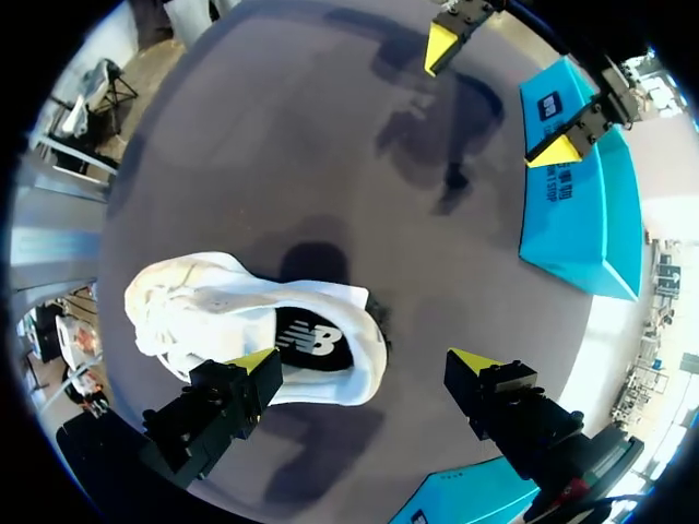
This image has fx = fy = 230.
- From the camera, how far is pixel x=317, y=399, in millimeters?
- Approximately 154 mm.
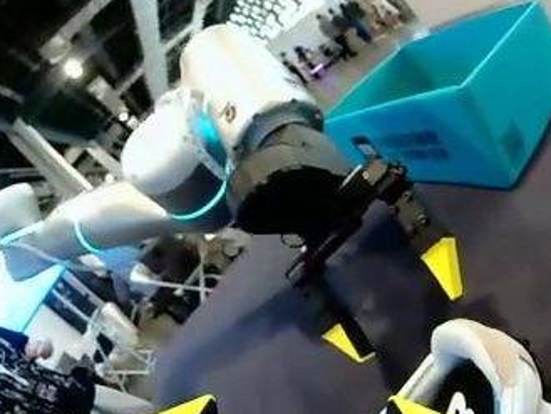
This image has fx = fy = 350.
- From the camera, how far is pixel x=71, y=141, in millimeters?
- Approximately 6492 mm.
